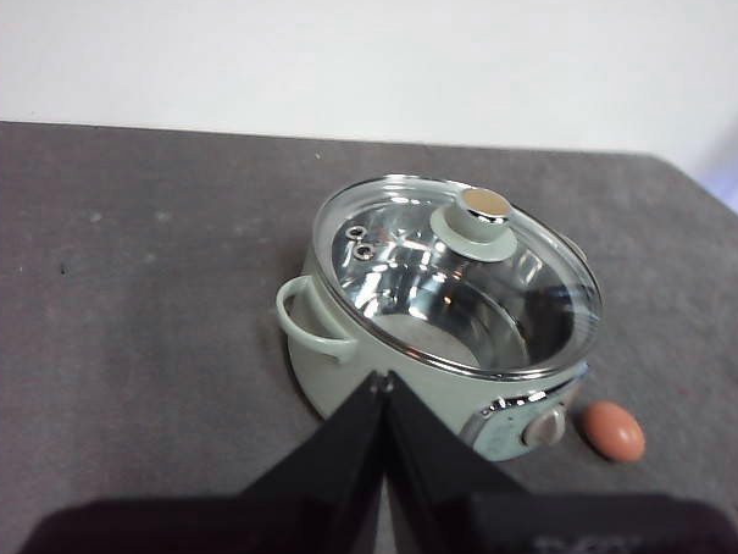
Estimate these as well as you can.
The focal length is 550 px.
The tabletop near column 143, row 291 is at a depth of 20.6 in.
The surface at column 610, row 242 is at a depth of 31.3 in.
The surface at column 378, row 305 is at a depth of 21.4 in.
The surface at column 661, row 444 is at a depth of 20.7 in.
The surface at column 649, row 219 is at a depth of 34.5 in.
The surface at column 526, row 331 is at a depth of 20.2 in.
